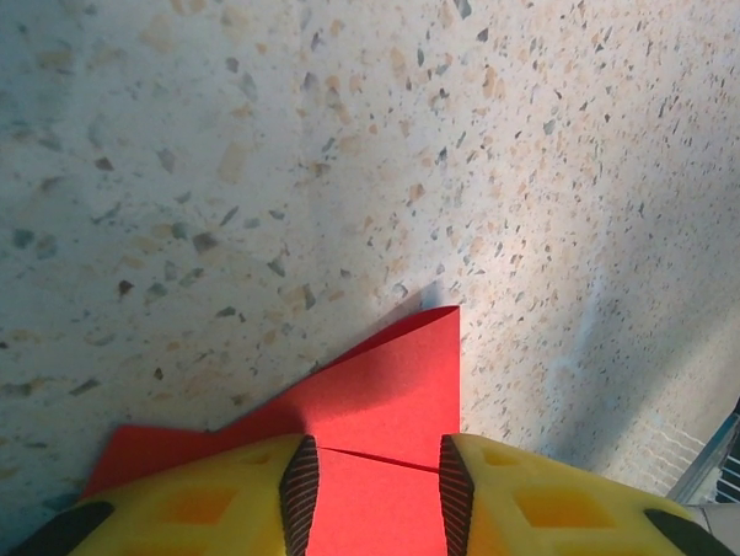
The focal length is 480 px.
The depth of the spot at pixel x=553, y=349 is 15.3cm.
The distance separating the spot at pixel x=422, y=258 and the spot at pixel x=406, y=134 is roughly 2.5cm.
Along the camera's viewing axis, the spot at pixel x=295, y=329 is 8.2cm out.
The distance between the camera and the spot at pixel x=472, y=245 comes out to 10.6cm.
The image puts the spot at pixel x=406, y=134 at a depth of 8.3cm.
